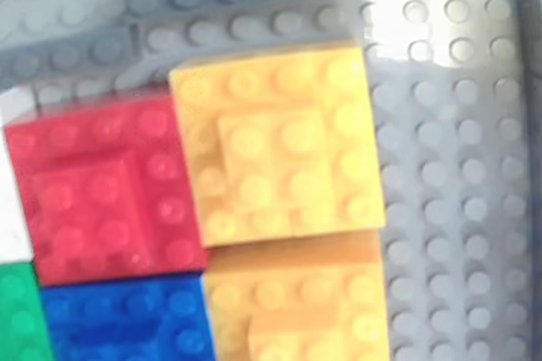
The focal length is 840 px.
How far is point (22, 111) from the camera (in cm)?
14.6
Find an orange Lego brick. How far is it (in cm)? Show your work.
Pixel: (299, 323)
Opposite edges: (215, 336), (386, 323)
Apparent span = sqrt((386 - 215)**2 + (336 - 323)**2) = 171 px
Physical span ~ 3.1 cm
Depth = focal length * physical span / apparent span = 840 * 3.1 / 171 = 15.2 cm
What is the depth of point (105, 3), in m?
0.147
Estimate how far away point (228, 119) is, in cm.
13.0
